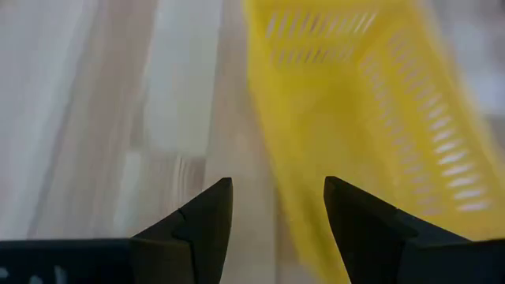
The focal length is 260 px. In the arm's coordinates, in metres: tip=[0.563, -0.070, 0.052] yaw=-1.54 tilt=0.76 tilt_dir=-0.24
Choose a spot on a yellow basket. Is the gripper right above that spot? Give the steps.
Yellow basket: pixel (367, 118)
Where the gripper would land: (253, 205)
Gap right in the image: about 0.085 m
Gap up in the image: about 0.064 m
Image right, in the arm's axes = (cos(yaw), sin(yaw)) = (cos(-1.54), sin(-1.54)) = (0.031, -1.000)
Image up, in the arm's axes = (-sin(yaw), cos(yaw)) = (1.000, 0.031)
Move = gap right * image right + gap up * image up = 0.085 * (0.031, -1.000) + 0.064 * (1.000, 0.031) = (0.067, -0.083) m
Target = tip + move = (0.563, -0.070) + (0.067, -0.083) = (0.630, -0.153) m
Distance to move = sqrt(0.067^2 + (-0.083)^2) = 0.107 m
Lined up (within 0.02 m)? 0.107 >= 0.02, so no
